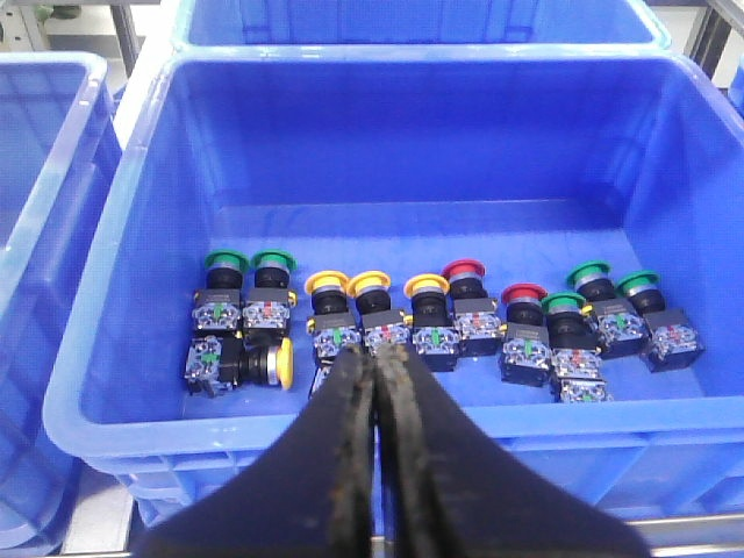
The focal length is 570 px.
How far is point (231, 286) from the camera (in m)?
0.466
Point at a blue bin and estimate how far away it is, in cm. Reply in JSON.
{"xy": [61, 151], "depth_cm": 36.9}
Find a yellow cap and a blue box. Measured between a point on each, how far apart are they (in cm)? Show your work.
Yellow cap: pixel (427, 279), depth ≈ 47.7 cm
Blue box: pixel (207, 22), depth ≈ 54.4 cm
Offset across the image ≈ 31.4 cm
Depth offset = 54.4 - 47.7 = 6.7 cm
Distance = √(offset across the image² + depth offset²) = √(31.4² + 6.7²) = 32.1 cm
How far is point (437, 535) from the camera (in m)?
0.062
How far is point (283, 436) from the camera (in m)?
0.082
